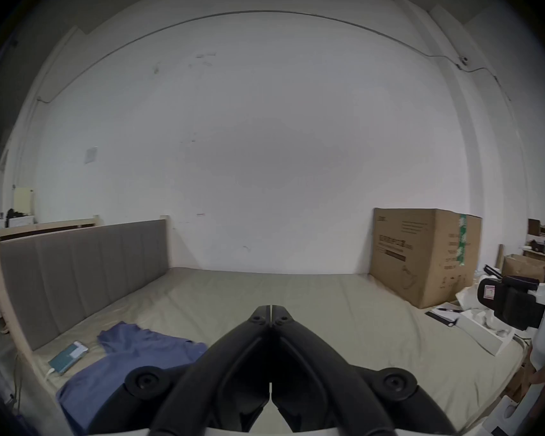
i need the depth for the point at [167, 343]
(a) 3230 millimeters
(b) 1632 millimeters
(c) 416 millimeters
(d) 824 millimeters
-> (c)
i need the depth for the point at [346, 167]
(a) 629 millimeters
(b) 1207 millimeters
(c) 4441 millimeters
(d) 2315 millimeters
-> (b)
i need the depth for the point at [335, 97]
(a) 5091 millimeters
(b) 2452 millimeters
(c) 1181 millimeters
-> (c)
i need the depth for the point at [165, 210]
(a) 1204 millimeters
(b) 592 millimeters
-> (a)
